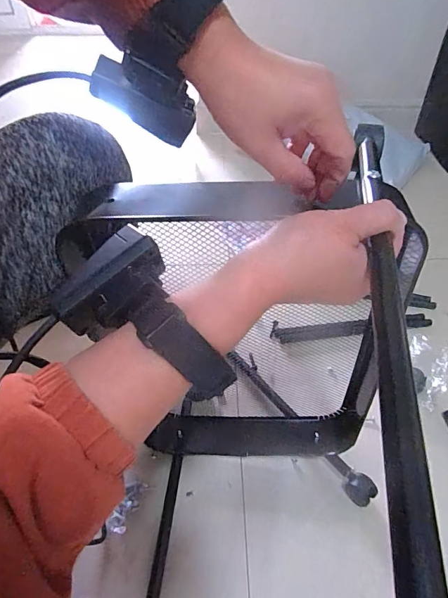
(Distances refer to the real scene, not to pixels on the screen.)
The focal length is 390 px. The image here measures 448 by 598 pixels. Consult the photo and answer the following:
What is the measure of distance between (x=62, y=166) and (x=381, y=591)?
56.8 centimetres

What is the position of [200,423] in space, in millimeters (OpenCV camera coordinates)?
(-35, 192, 594)

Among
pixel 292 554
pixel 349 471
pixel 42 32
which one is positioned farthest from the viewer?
pixel 42 32

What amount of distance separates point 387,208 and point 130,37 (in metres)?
0.18

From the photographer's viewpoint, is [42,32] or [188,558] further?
[42,32]

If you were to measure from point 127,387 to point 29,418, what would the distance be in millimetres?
47

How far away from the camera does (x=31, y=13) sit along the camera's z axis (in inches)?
84.25

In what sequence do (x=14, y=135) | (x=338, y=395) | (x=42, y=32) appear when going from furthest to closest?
(x=42, y=32) > (x=338, y=395) > (x=14, y=135)

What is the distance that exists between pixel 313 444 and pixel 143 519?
10.12 inches

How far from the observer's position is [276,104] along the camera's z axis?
25.4 cm

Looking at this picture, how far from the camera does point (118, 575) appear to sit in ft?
1.58

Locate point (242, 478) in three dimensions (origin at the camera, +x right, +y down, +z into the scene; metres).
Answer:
(0.028, 0.262, 0.557)

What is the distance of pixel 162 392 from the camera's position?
211 mm

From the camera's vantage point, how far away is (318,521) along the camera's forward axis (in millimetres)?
510

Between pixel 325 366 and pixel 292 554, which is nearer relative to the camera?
pixel 292 554

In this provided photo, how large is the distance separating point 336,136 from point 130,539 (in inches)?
20.90

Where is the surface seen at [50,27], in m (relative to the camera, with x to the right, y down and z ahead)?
(-0.895, -1.404, 2.184)

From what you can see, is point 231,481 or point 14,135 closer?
point 14,135

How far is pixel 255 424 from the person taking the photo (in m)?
0.59

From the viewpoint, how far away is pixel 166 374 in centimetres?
21.1

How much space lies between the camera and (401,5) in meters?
1.35

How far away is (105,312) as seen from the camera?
0.23m

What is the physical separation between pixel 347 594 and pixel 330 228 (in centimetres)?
45.8
